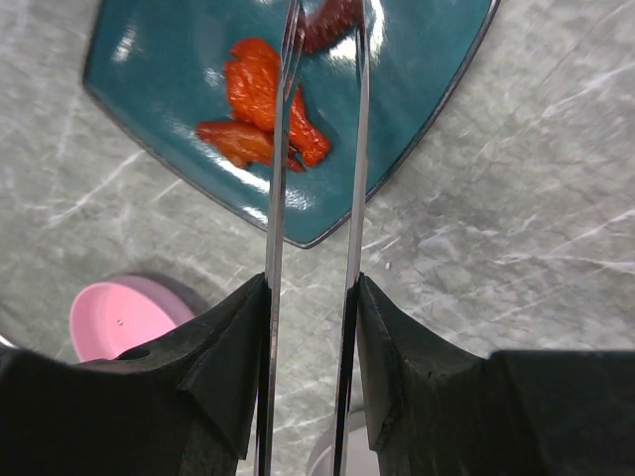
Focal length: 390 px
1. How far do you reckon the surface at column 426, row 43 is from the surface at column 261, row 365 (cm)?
17.2
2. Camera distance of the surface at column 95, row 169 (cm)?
26.5
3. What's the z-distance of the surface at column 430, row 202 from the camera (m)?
0.240
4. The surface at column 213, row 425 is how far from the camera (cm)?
7.9
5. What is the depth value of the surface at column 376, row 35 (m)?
0.202
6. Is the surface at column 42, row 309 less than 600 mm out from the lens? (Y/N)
Y
